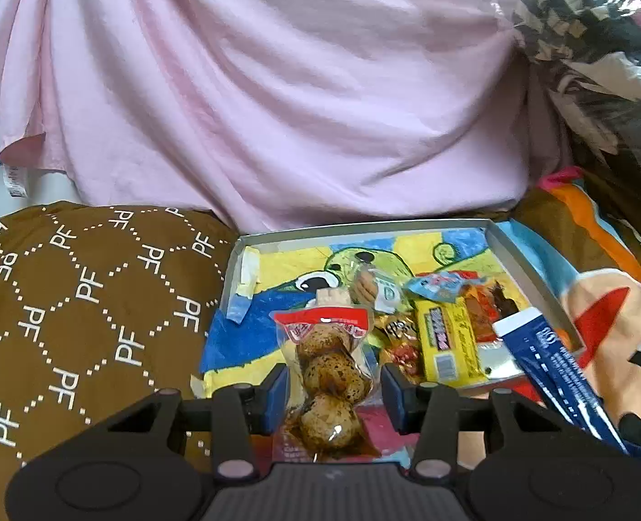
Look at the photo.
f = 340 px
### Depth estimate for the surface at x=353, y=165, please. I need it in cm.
44.7 centimeters

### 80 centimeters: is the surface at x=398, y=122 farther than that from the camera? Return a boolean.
False

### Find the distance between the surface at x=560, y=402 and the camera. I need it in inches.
4.8 inches

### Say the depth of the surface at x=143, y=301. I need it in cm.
29.0 centimeters

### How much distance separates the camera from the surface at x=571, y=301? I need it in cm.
31.4 centimeters

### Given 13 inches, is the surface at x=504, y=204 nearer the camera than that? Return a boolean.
False

